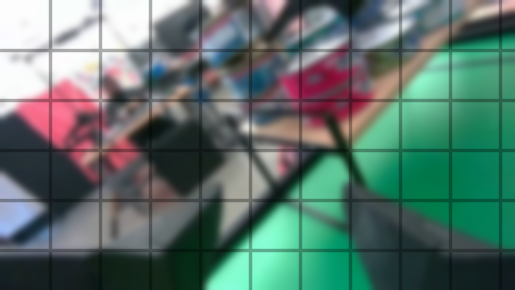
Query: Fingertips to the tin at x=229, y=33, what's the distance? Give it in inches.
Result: 9.1 inches
